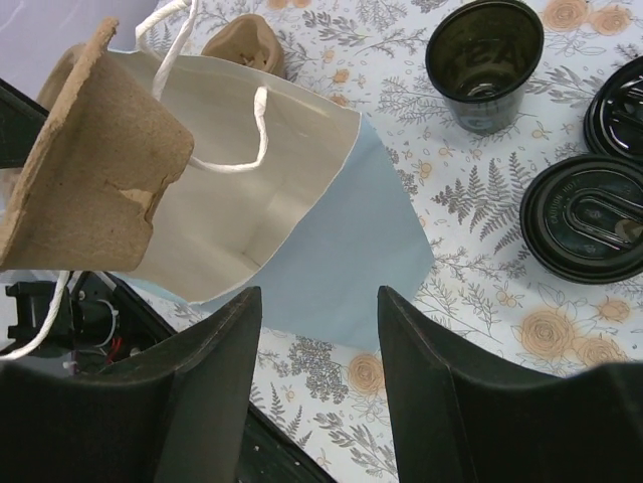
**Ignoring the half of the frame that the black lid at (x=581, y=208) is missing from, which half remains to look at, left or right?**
right

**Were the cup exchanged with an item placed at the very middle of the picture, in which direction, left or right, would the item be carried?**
right

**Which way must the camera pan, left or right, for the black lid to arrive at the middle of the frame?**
right

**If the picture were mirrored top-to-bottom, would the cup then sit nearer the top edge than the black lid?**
no

